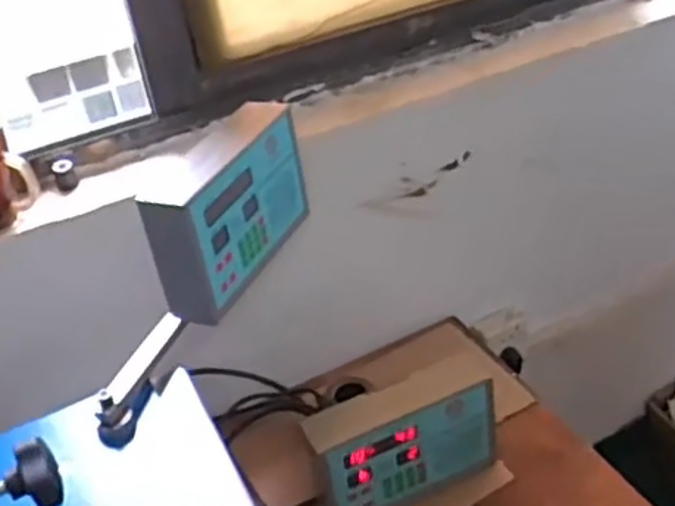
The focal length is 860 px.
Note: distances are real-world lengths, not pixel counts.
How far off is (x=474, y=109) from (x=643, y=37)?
10.72 inches

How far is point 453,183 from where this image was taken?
1212mm

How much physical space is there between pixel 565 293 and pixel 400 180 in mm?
442

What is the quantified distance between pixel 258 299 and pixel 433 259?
30.5cm

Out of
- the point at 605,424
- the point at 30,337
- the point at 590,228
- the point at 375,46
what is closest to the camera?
the point at 30,337

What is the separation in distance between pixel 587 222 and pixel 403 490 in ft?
1.943

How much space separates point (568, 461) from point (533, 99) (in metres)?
0.492

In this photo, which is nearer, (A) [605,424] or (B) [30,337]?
(B) [30,337]

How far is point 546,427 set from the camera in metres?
1.123

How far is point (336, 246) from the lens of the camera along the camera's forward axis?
1154 mm

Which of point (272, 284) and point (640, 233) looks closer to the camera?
point (272, 284)

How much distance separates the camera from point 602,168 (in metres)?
1.335

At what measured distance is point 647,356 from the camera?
1.690 meters

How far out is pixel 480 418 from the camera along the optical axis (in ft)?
3.393

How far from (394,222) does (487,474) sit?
0.358 m

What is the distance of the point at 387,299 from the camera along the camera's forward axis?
48.97 inches

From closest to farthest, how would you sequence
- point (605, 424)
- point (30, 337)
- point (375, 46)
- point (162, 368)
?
point (162, 368), point (30, 337), point (375, 46), point (605, 424)

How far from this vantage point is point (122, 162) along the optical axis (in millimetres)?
1045

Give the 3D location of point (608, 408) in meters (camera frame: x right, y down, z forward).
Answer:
(0.540, 0.309, 1.695)

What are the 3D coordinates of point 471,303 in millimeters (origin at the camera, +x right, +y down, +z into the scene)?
(211, 80, 1348)

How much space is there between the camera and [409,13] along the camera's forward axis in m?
1.138

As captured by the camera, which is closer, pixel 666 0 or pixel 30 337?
pixel 30 337

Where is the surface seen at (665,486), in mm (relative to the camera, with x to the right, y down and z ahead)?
(630, 448, 1631)
